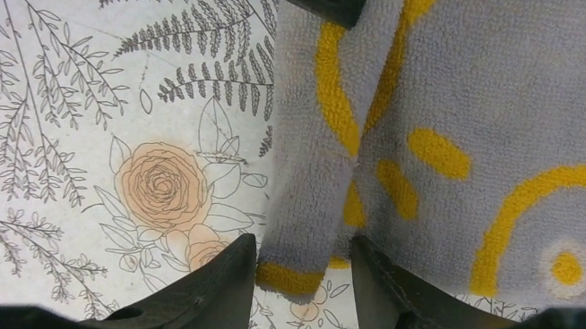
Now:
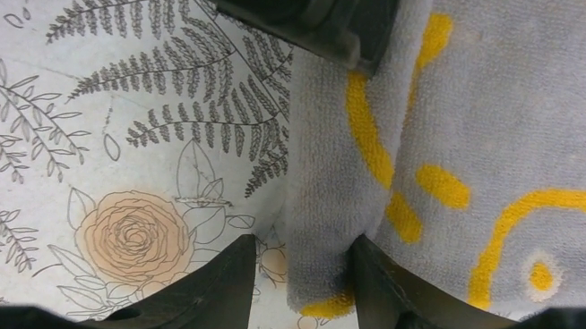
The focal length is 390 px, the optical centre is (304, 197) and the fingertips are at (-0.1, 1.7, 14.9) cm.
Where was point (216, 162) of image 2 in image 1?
[233, 120]
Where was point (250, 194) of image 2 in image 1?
[264, 153]
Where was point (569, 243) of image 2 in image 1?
out of view
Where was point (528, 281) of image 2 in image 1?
[548, 271]
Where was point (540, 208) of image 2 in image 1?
[568, 188]
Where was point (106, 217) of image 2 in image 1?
[139, 165]
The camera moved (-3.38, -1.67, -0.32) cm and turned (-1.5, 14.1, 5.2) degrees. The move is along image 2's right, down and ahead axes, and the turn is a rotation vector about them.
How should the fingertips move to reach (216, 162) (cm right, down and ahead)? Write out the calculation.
Same point in image 1: (233, 120)
Lens distortion: small
With the camera's turn undone = (233, 120) rotated by (1.5, -14.1, -5.2) degrees = (118, 114)
Shift in x = 118 - 216 = -98 px
Pixels from centre = 118 - 304 = -186 px
Depth = (focal length · move right - pixels from centre · move ahead) / shift = (390 · (-3.38) - (-186) · (-0.32)) / (-98) = (-1318.2 - 59.52) / (-98) = -1377.72 / (-98) = 14.1 cm
Right of the camera = (x - centre x) · depth / focal length = (216 - 304) · 14.1 / 390 = -3.2 cm
Down from the camera = (y - centre y) · depth / focal length = (162 - 197) · 14.1 / 390 = -1.3 cm
From the fingertips = (right, down, depth) - fingertips = (-3.2, -1.3, 14.1) - (-0.1, 1.7, 14.9) = (-3.1, -3.0, -0.8) cm
Between the fingers? no
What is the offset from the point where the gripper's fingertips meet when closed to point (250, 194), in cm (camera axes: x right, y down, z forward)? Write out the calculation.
Same point in image 1: (264, 153)
Lens distortion: small
With the camera's turn undone = (264, 153) rotated by (1.5, -14.1, -5.2) degrees = (158, 148)
Shift in x = 158 - 250 = -92 px
Pixels from centre = 158 - 304 = -146 px
Depth = (focal length · move right - pixels from centre · move ahead) / shift = (390 · (-3.38) - (-146) · (-0.32)) / (-92) = (-1318.2 - 46.72) / (-92) = -1364.92 / (-92) = 14.8 cm
Right of the camera = (x - centre x) · depth / focal length = (250 - 304) · 14.8 / 390 = -2.0 cm
Down from the camera = (y - centre y) · depth / focal length = (194 - 197) · 14.8 / 390 = -0.1 cm
From the fingertips = (right, down, depth) - fingertips = (-2.0, -0.1, 14.8) - (-0.1, 1.7, 14.9) = (-1.9, -1.8, -0.1) cm
Between the fingers? maybe
